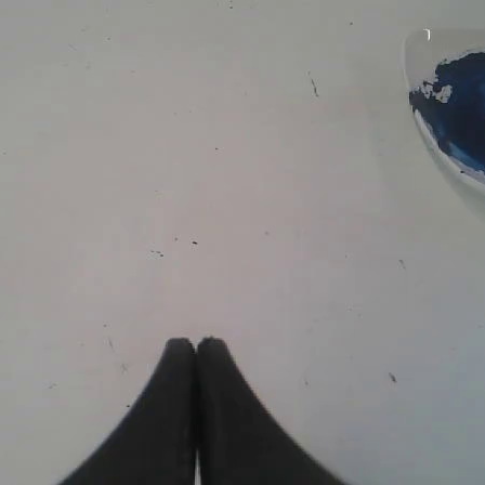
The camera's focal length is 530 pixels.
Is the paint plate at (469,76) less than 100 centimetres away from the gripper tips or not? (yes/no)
Yes.
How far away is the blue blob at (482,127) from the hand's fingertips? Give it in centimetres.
That's about 33.7 centimetres.
